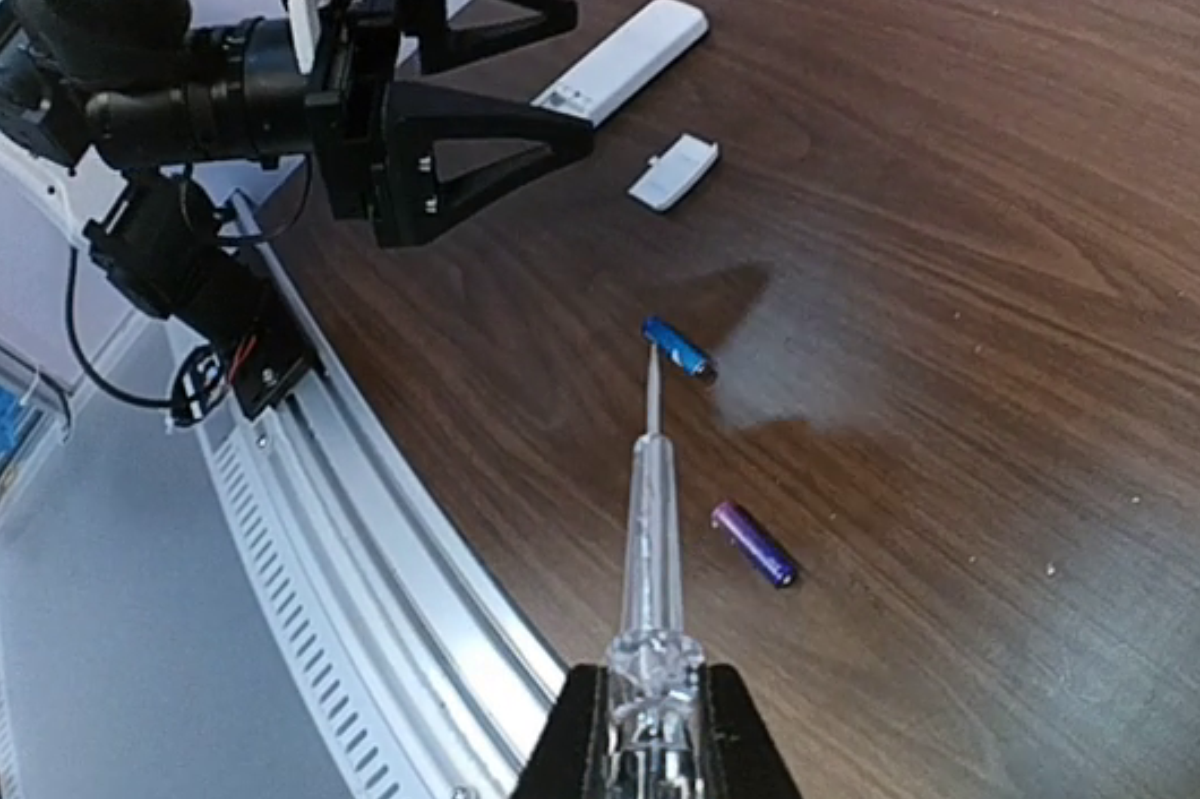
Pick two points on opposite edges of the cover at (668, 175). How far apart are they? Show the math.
Real size ~ 4.9 cm
Edge pixels: (644, 201), (703, 141)
Size in pixels = sqrt((703 - 644)**2 + (201 - 141)**2) = 84 px
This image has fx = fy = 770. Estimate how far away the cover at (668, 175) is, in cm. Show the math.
Distance = focal length * real size / size in pixels = 770 * 4.9 / 84 = 44.9 cm
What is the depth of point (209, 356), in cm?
54.3
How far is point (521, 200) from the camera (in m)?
0.482
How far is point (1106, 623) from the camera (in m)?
0.220
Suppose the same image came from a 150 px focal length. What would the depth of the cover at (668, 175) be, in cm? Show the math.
Distance = focal length * real size / size in pixels = 150 * 4.9 / 84 = 8.8 cm
